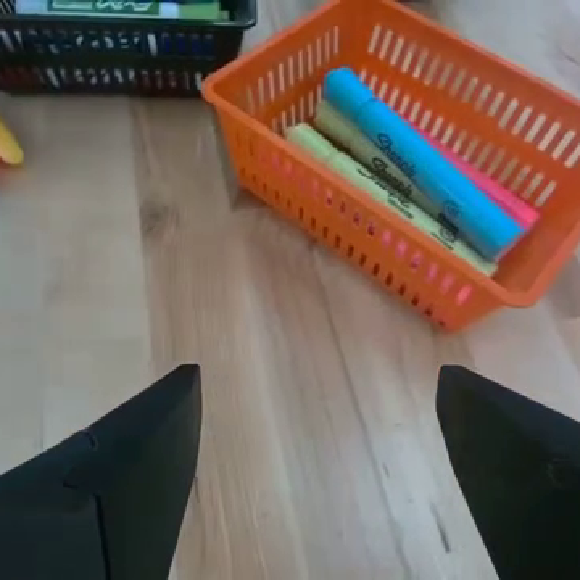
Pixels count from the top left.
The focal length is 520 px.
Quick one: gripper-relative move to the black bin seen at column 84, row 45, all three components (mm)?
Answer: left by 105 mm, up by 80 mm and forward by 190 mm
